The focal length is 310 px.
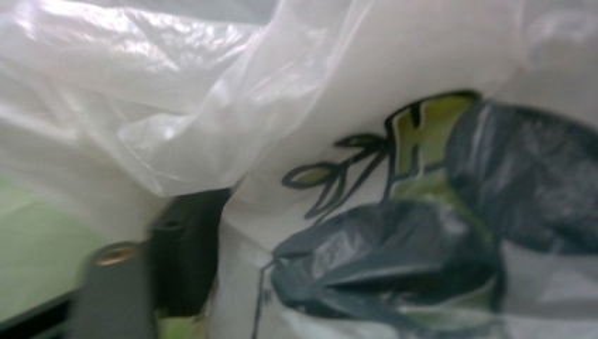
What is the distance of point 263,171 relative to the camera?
3.54 inches

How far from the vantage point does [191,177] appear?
90 mm

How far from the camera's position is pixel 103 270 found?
2.25 inches

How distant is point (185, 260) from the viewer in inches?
2.54

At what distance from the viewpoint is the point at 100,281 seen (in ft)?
0.179

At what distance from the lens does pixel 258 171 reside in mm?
90
